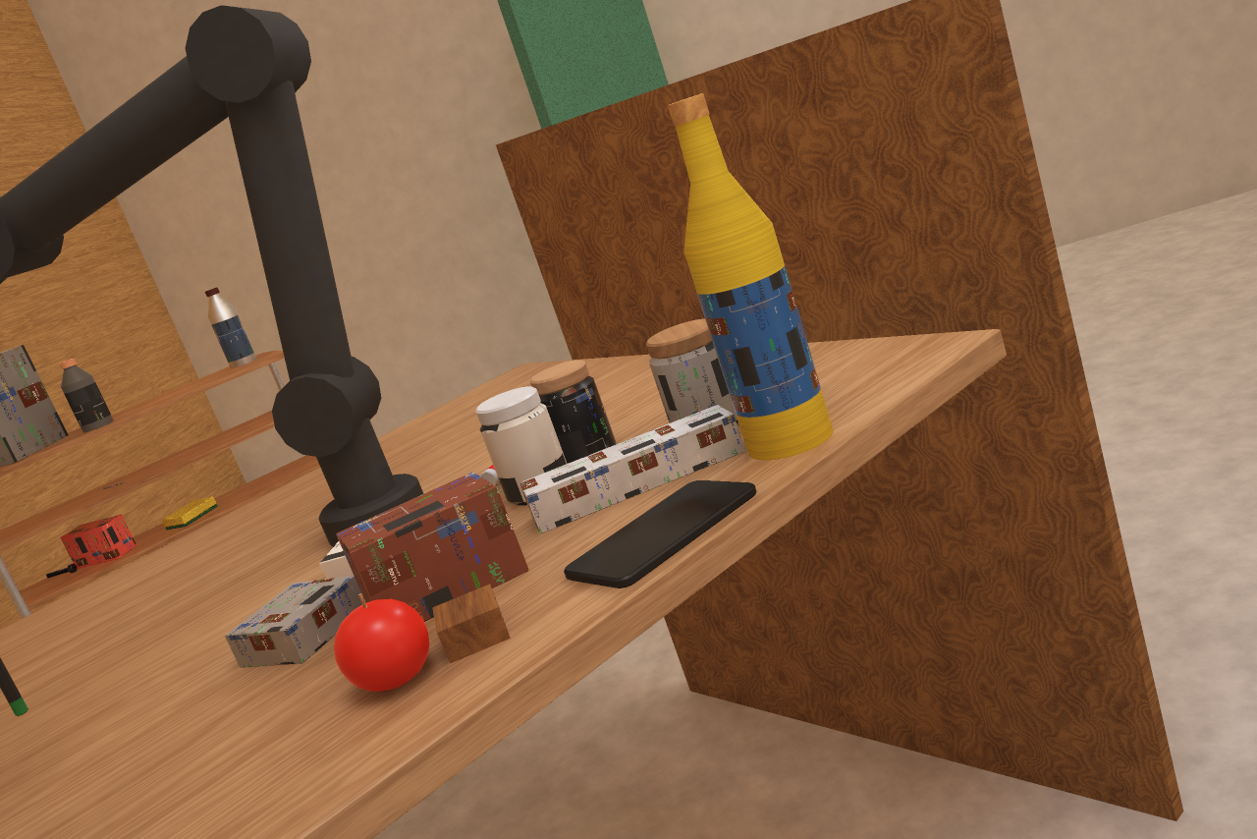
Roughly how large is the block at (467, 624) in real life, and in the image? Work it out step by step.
Physical size ≈ 4.4 cm
Edge pixels: (439, 636), (500, 611)
Size in the image = √((500 - 439)² + (636 - 611)²) = 66 px
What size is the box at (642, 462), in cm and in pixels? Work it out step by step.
Physical size ≈ 19.3 cm
Edge pixels: (529, 508), (736, 425)
Size in the image = √((736 - 529)² + (508 - 425)²) = 223 px
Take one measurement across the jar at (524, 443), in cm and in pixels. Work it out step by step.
Physical size ≈ 6.3 cm
Edge pixels: (491, 457), (555, 432)
Size in the image = √((555 - 491)² + (457 - 432)²) = 69 px
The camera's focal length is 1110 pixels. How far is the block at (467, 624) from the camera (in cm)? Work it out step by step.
Depth = focal length · physical size / size in the image = 1110 · 4.4 / 66 = 74.0 cm
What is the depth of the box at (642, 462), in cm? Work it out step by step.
Depth = focal length · physical size / size in the image = 1110 · 19.3 / 223 = 96.1 cm
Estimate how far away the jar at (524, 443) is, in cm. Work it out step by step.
Depth = focal length · physical size / size in the image = 1110 · 6.3 / 69 = 101.3 cm
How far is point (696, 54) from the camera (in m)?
3.920
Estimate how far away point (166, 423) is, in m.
4.273
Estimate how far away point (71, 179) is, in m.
1.065
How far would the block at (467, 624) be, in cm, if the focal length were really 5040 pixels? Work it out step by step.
Depth = focal length · physical size / size in the image = 5040 · 4.4 / 66 = 336.0 cm
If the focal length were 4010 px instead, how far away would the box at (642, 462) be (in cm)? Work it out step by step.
Depth = focal length · physical size / size in the image = 4010 · 19.3 / 223 = 347.1 cm
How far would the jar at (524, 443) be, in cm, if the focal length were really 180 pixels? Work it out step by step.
Depth = focal length · physical size / size in the image = 180 · 6.3 / 69 = 16.4 cm
